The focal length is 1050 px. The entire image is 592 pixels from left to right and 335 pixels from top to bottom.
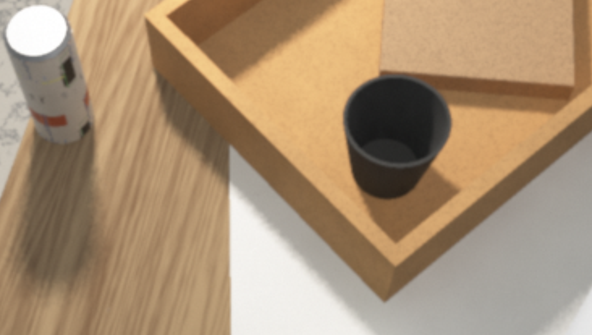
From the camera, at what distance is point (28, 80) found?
810 mm

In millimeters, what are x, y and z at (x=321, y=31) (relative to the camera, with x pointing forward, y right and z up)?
(958, 22, 122)

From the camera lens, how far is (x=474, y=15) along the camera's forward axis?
0.941 meters

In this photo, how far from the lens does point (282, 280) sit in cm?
84.5

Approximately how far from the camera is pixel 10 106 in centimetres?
168.0

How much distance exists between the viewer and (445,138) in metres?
0.816

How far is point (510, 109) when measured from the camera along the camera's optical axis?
92.4cm

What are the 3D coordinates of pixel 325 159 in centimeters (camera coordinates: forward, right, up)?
(89.5, 2.5, 0.7)

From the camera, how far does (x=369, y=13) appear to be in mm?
968

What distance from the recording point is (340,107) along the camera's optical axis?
0.920 m

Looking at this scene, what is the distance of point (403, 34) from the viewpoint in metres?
0.930
